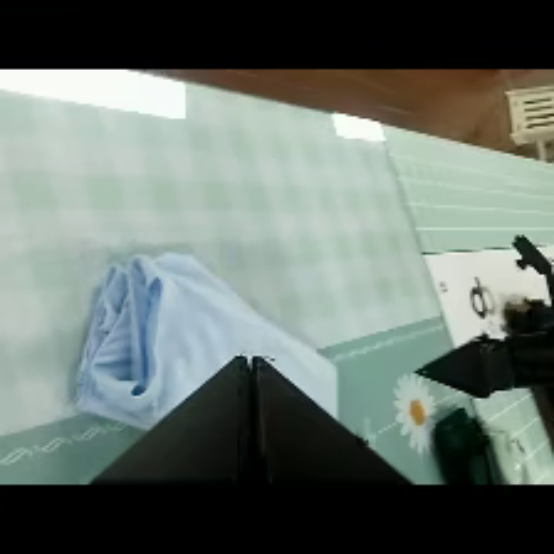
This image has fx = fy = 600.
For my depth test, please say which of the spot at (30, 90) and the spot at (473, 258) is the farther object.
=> spot at (473, 258)
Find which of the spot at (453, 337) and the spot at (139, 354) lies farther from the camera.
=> spot at (453, 337)
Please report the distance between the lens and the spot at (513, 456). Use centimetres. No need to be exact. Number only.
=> 93
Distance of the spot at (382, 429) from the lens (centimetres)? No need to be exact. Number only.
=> 82
